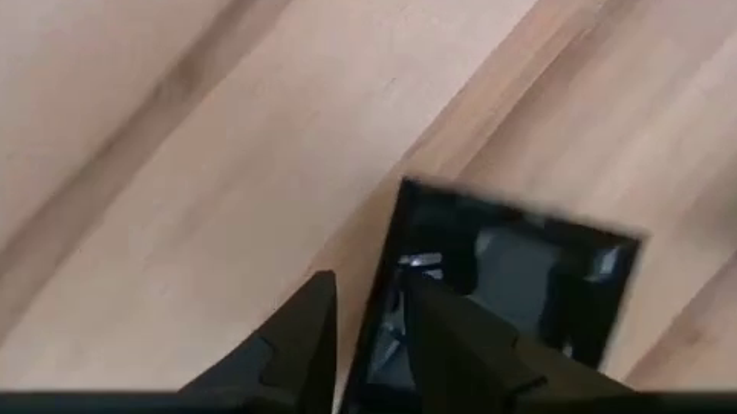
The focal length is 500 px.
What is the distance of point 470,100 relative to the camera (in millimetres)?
123

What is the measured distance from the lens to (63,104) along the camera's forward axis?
0.332 ft

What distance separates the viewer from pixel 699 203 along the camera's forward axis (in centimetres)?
14.4

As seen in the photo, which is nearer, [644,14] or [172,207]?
[172,207]

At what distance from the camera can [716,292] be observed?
15.0 cm

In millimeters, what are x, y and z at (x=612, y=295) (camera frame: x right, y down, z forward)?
(56, 20, 118)

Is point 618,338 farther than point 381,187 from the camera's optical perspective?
Yes

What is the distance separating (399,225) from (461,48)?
46 millimetres

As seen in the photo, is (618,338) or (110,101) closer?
(110,101)

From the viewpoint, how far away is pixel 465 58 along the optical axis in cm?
12.1

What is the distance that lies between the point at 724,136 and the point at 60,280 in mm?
174

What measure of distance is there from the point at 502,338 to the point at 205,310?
71 millimetres

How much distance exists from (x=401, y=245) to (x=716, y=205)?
0.097m

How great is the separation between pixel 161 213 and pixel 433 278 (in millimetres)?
63

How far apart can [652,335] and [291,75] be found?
4.88 inches

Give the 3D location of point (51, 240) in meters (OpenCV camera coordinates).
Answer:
(-0.071, 0.008, 0.105)

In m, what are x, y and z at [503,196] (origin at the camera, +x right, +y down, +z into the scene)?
(0.034, -0.003, 0.129)

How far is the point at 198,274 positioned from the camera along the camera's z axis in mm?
114

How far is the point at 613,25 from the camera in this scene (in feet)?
0.423

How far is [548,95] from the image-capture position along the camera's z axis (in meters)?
0.128

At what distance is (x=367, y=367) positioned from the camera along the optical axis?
11.0cm
